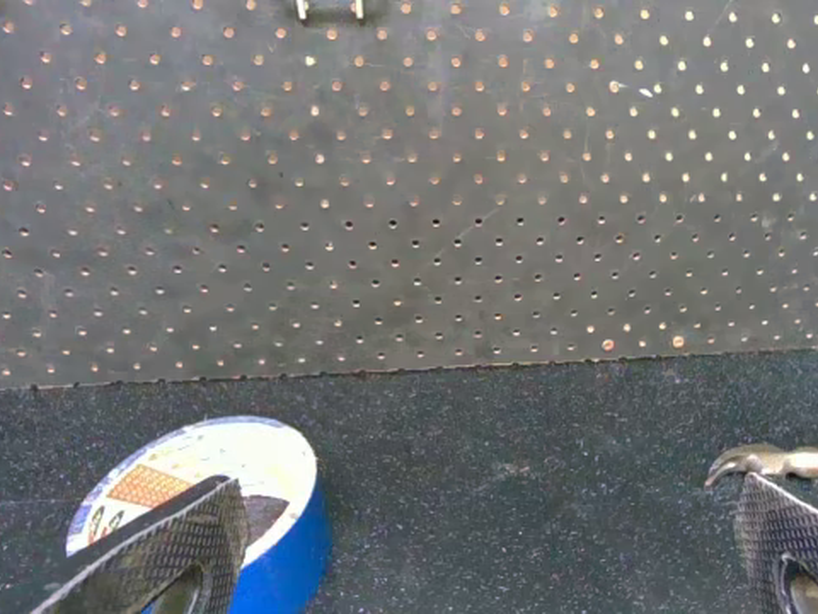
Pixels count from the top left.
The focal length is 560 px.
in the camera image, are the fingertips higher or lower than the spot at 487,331 lower
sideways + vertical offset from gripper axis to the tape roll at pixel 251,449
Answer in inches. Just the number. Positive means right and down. [-4.7, 4.4]
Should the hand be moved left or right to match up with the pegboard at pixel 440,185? left
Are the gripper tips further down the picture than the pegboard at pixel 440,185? yes
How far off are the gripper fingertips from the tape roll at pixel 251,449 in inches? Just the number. 8.2
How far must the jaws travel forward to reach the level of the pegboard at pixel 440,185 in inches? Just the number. 9.9
